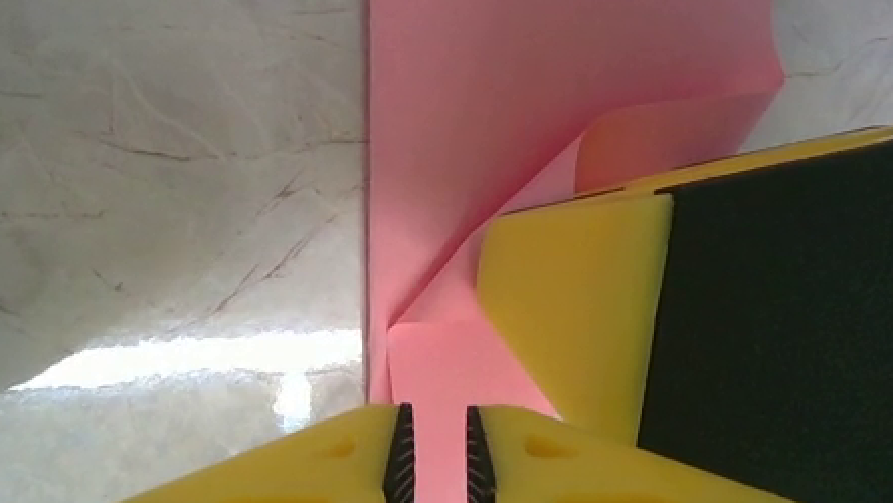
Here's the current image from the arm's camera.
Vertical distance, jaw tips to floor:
0.04 meters
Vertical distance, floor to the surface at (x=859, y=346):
0.06 meters
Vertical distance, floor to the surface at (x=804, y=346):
0.06 meters
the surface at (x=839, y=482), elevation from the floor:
0.07 meters
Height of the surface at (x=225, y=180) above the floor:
0.00 meters
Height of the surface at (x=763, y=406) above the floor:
0.06 meters
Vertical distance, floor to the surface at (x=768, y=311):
0.06 meters
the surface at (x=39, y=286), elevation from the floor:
0.00 meters
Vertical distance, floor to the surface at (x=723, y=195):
0.05 meters
